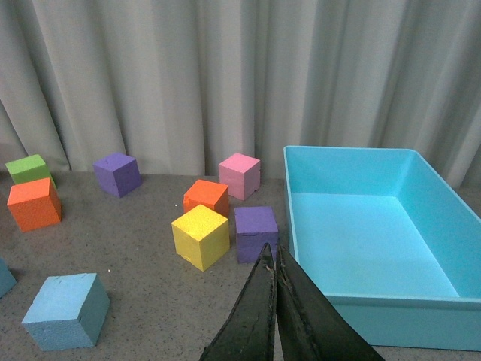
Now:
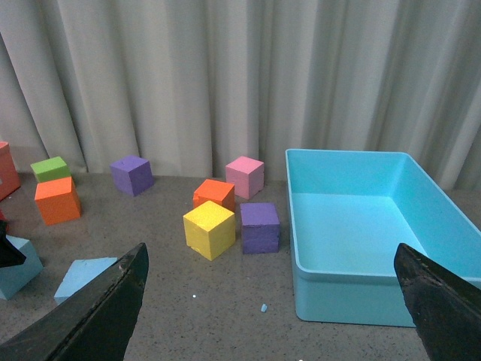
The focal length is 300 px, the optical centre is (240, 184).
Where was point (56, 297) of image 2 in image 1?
[24, 323]
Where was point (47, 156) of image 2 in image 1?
[25, 154]
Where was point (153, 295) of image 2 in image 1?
[138, 313]
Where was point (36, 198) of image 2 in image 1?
[9, 202]
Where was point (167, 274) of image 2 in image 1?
[154, 287]
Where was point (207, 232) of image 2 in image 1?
[197, 241]
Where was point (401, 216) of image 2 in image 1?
[408, 218]
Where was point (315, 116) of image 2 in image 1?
[315, 109]
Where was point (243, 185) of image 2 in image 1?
[238, 185]
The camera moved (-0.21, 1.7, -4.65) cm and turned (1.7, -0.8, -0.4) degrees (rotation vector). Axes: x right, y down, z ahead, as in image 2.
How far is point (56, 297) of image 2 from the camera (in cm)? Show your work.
In image 1: (24, 323)
Lens distortion: small
Corrected for the turn = (24, 323) rotated by (-1.7, 0.8, 0.4) degrees = (26, 331)
Shift in y = 331 - 297 = 34 px
Pixels from centre = 331 - 184 = 147 px
Depth = (focal length * move down - pixels from centre * move ahead) / shift = (300 * 1.7 - 147 * (-4.65)) / 34 = (510 - (-683.55)) / 34 = 1193.55 / 34 = 35.1 cm
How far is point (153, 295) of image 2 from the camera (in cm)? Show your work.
In image 1: (138, 313)
Lens distortion: small
Corrected for the turn = (138, 313) rotated by (-1.7, 0.8, 0.4) degrees = (140, 322)
Shift in y = 322 - 295 = 27 px
Pixels from centre = 322 - 184 = 138 px
Depth = (focal length * move down - pixels from centre * move ahead) / shift = (300 * 1.7 - 138 * (-4.65)) / 27 = (510 - (-641.7)) / 27 = 1151.7 / 27 = 42.7 cm
